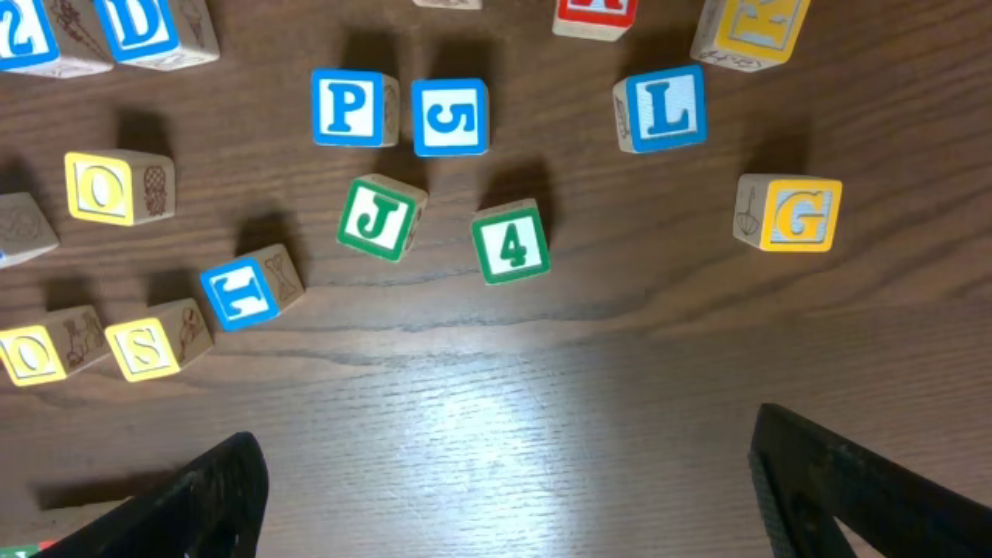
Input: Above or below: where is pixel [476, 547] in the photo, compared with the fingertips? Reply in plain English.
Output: In the photo, pixel [476, 547] is below the fingertips.
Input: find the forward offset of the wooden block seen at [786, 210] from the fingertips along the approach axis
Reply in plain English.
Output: The along-axis distance from the fingertips to the wooden block seen at [786, 210] works out to 13 centimetres.
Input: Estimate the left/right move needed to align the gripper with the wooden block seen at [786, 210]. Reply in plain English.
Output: The lateral shift required before the jaws line up with the wooden block seen at [786, 210] is 12 centimetres to the right.
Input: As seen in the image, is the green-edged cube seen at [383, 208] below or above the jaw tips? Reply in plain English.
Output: In the image, the green-edged cube seen at [383, 208] is above the jaw tips.
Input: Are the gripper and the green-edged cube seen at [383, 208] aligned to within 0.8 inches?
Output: no
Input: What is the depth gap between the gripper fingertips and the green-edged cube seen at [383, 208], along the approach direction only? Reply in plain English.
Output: The approach-axis offset between the TCP and the green-edged cube seen at [383, 208] is 14 centimetres.
